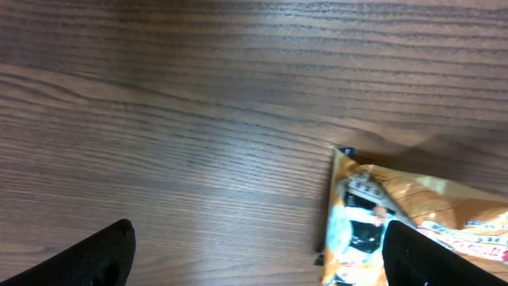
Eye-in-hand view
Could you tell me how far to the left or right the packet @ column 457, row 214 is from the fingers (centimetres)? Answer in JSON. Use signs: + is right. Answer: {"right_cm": 12.9}
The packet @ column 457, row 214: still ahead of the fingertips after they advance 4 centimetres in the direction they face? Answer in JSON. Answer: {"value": true}
